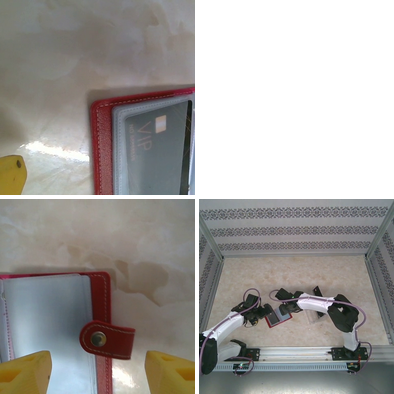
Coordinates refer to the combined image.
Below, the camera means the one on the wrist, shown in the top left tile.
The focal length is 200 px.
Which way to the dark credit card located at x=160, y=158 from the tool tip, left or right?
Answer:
Right
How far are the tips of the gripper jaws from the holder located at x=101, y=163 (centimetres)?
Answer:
4.0 cm
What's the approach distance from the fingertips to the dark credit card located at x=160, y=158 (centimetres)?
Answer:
3.4 cm
